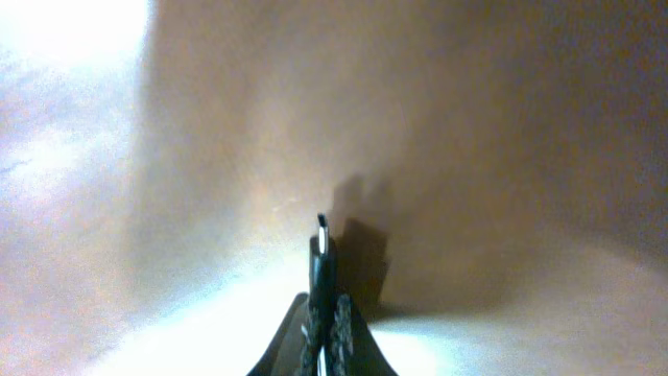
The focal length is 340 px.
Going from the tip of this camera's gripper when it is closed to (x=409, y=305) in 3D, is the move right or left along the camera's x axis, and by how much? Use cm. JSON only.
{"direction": "right", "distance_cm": 2.0}

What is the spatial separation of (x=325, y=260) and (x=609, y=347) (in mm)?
64

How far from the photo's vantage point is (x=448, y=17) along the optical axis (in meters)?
0.066

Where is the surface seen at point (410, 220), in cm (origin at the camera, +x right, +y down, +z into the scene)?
(1.8, 0.8, 7.8)

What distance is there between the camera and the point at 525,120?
0.217ft

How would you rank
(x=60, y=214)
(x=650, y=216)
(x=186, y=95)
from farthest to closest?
1. (x=60, y=214)
2. (x=186, y=95)
3. (x=650, y=216)

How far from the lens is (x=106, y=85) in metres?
0.095

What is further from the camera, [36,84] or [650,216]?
[36,84]

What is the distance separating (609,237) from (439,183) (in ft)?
0.112

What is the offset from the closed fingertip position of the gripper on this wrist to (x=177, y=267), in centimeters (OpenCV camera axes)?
(-4.7, -1.0, 1.0)

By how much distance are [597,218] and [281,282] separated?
75mm

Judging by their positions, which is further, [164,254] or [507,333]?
[164,254]

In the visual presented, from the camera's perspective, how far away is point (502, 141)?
68mm

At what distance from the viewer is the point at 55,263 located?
0.123m

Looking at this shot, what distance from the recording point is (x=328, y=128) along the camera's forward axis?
7.9 centimetres

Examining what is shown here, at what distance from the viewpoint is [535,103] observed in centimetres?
6.5

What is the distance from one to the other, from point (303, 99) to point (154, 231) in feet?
0.208

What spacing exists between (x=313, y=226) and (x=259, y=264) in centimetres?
2.1

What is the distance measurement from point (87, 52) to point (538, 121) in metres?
0.116

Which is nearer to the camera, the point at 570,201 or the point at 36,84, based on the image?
the point at 570,201

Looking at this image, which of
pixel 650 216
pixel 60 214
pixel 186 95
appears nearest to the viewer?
pixel 650 216

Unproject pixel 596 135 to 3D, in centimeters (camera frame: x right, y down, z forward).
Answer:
(5.0, -1.0, 6.3)

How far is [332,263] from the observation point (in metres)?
0.084

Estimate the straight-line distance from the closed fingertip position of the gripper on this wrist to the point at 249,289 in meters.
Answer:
0.024

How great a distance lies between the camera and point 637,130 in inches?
2.41

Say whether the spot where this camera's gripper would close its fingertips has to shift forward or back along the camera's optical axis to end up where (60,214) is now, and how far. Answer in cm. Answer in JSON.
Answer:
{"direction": "forward", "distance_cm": 2.0}

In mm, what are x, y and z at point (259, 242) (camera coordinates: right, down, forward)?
(-20, 15, 93)
